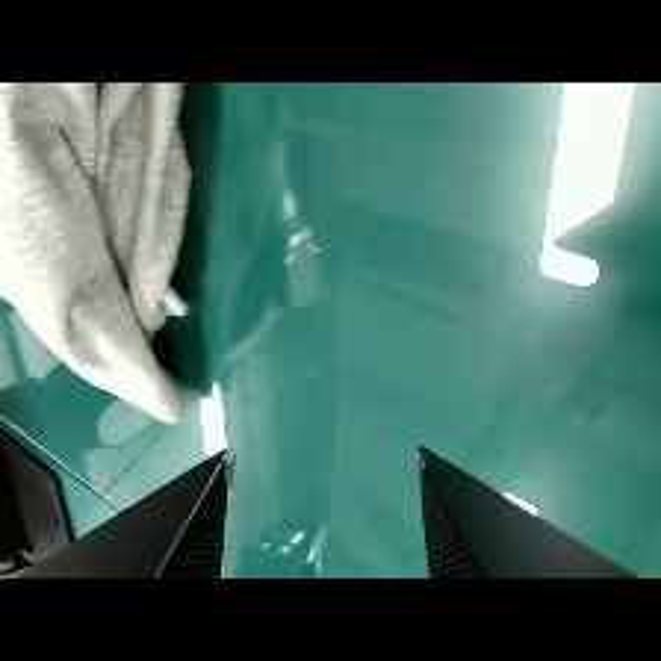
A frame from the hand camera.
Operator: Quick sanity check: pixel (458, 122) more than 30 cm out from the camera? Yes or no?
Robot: no
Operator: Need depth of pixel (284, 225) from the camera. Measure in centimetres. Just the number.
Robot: 22.1
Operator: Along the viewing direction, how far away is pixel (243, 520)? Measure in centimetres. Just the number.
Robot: 32.7
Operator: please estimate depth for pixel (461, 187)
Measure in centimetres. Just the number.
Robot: 17.4
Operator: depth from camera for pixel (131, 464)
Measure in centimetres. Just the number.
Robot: 38.5
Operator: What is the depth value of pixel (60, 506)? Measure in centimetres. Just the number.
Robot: 49.9
